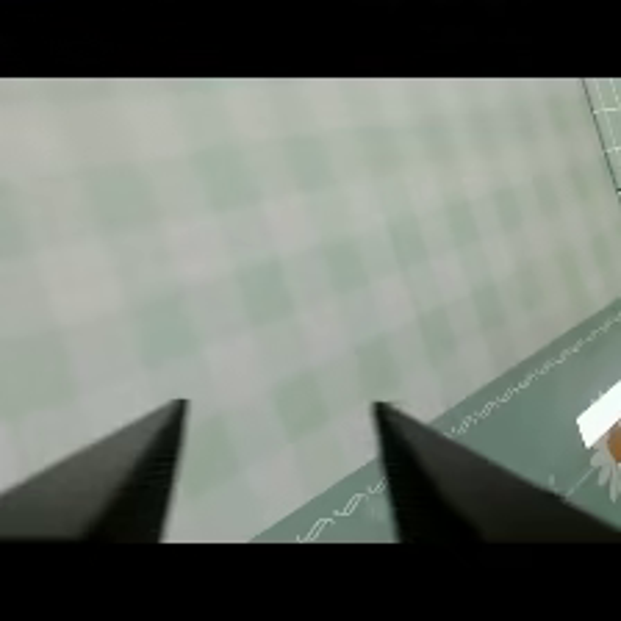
[request] Tell me the distance from the viewpoint to the spot at pixel column 203, row 514.
[reply] 38.0 cm
[request] Range to the spot at pixel column 98, row 187?
[reply] 37.3 cm
[request] Measured from the camera, is the spot at pixel column 109, row 328 farther than the spot at pixel column 589, row 431? Reply YES or NO.
[reply] NO
[request] Between the spot at pixel column 101, row 200 and the spot at pixel column 345, row 314, which is nearer the lens?
[reply] The spot at pixel column 101, row 200
